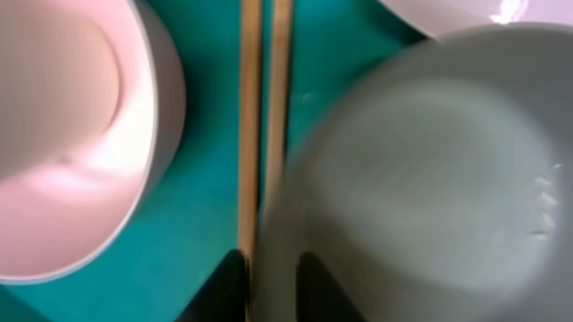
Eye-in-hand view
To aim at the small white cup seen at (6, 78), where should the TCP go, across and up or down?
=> left: 6.7 centimetres, then up: 4.2 centimetres
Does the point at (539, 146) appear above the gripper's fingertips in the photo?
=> yes
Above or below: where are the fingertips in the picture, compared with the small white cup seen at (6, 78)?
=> below
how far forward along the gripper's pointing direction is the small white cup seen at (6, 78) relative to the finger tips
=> about 2.2 centimetres
